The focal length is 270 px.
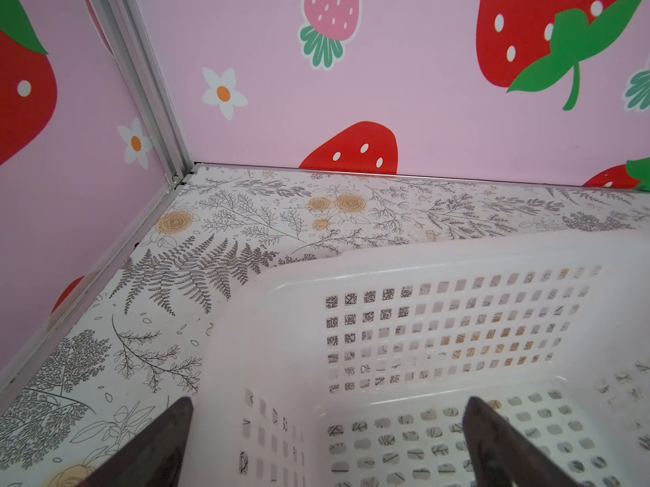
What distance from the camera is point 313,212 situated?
0.348m

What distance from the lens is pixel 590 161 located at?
15.84 inches

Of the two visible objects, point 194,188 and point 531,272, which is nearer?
point 531,272

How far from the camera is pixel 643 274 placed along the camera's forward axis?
155mm

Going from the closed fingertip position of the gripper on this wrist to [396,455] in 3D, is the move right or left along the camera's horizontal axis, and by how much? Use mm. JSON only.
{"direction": "right", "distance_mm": 44}

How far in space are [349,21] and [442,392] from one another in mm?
384

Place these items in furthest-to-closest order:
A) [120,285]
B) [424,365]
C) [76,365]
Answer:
[120,285], [76,365], [424,365]

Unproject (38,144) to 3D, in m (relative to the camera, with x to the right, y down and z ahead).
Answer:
(-0.275, -0.090, 0.273)

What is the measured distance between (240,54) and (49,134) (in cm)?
22.8

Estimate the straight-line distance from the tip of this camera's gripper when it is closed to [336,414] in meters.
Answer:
0.106

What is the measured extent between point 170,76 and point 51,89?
0.478 feet

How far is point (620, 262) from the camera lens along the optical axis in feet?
0.510

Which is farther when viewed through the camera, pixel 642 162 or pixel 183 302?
pixel 642 162

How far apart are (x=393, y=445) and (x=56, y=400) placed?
0.241m

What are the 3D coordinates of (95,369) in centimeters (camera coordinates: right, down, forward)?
(-17.9, 9.2, 21.4)

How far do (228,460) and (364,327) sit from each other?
0.092 m

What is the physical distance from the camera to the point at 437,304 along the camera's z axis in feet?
0.506

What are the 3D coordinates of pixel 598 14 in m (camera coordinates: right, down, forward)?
(0.310, -0.242, 0.313)

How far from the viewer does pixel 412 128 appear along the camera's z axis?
0.401 m

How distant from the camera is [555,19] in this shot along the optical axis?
0.318m

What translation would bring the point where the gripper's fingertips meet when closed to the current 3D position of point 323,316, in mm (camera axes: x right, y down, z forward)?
(-2, -18, 54)

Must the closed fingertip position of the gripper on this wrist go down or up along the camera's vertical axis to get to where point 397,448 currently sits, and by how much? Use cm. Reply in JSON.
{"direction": "down", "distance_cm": 6.8}

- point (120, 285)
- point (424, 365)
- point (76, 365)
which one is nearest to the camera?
point (424, 365)

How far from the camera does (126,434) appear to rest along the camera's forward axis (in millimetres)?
181

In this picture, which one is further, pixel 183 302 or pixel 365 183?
pixel 365 183

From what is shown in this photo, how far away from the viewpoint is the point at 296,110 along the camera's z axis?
0.406 m

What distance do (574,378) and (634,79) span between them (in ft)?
1.257
